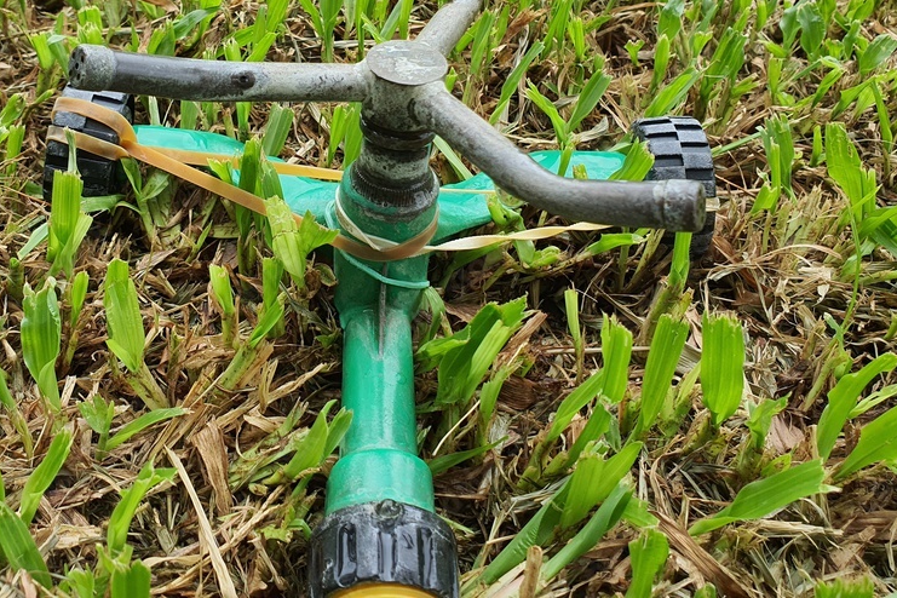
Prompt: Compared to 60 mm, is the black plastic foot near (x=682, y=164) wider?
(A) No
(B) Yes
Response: A

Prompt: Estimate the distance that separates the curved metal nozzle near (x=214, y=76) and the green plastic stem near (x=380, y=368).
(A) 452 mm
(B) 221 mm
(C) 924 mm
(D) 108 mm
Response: D

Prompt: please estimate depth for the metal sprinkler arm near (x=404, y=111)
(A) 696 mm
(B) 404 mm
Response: B

